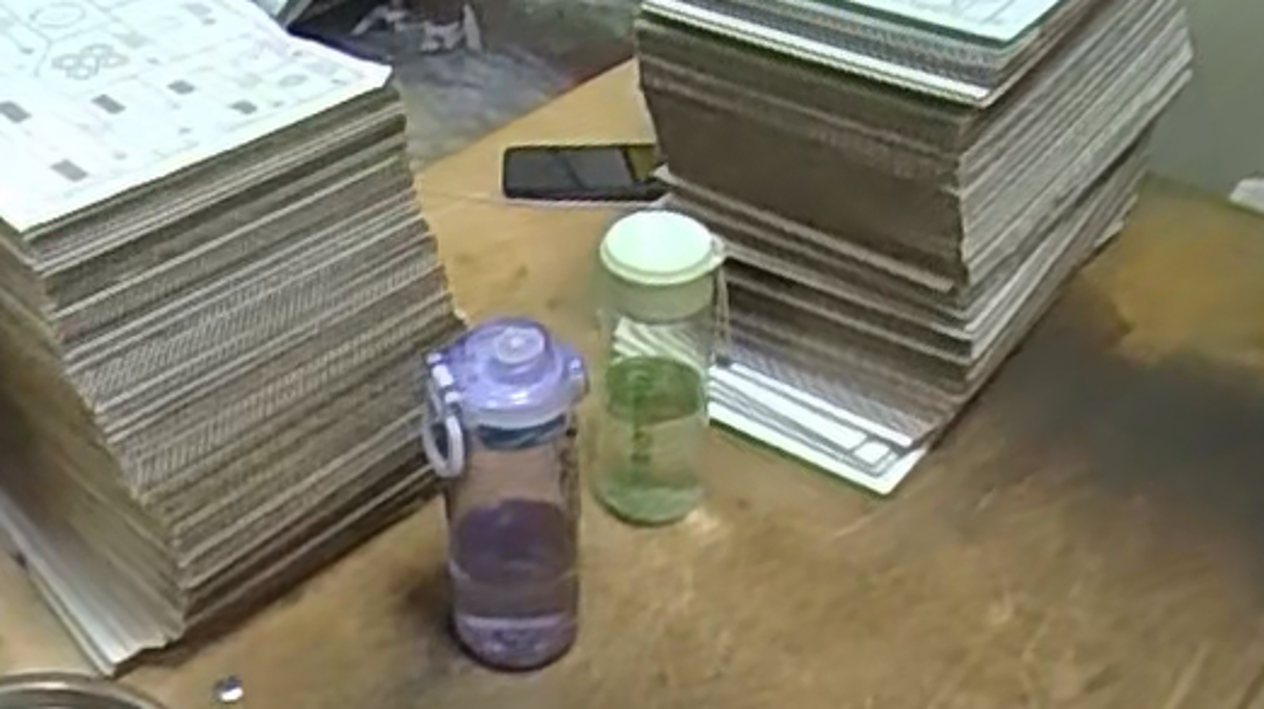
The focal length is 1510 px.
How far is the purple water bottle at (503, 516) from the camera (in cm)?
84.5
